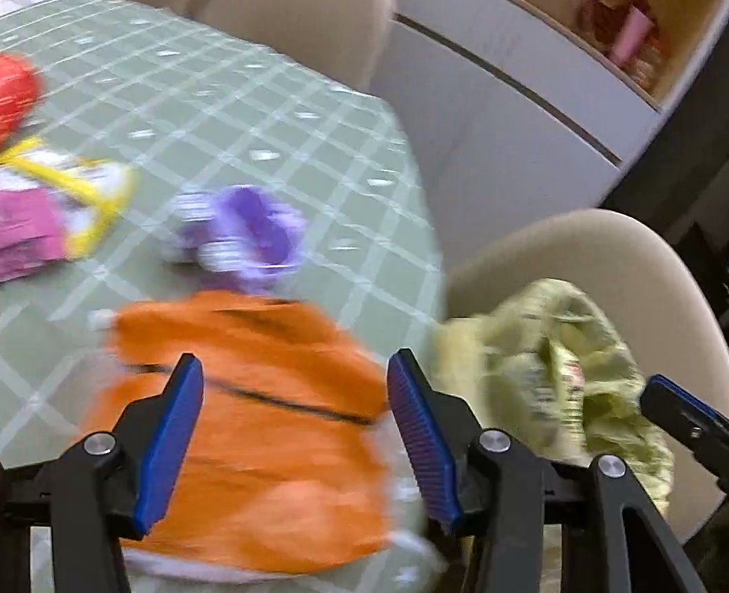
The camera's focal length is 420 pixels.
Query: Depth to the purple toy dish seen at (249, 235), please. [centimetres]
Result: 23.9
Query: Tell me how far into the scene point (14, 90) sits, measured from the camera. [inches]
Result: 7.8
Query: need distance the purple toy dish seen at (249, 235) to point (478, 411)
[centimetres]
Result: 17.0
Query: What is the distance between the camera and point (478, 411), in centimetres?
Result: 23.4
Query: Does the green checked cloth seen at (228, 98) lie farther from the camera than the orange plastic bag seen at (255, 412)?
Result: yes
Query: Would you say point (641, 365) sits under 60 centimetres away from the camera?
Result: yes
